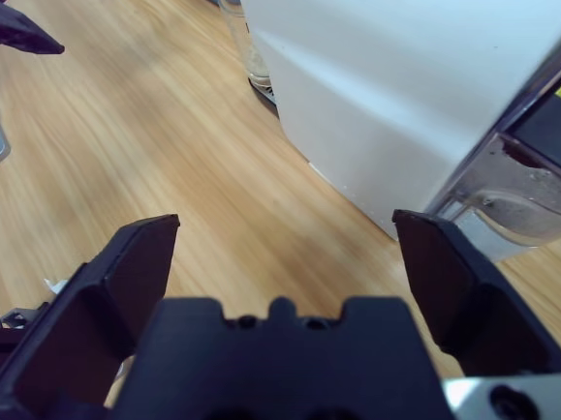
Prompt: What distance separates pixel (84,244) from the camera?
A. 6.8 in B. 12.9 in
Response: B

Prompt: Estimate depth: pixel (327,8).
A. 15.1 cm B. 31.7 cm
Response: A

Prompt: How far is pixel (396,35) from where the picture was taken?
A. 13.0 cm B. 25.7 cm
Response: A

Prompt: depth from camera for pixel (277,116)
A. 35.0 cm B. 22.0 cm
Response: A

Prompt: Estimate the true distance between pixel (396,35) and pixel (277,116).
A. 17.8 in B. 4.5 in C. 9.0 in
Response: C

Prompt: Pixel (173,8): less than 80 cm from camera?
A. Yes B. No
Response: A

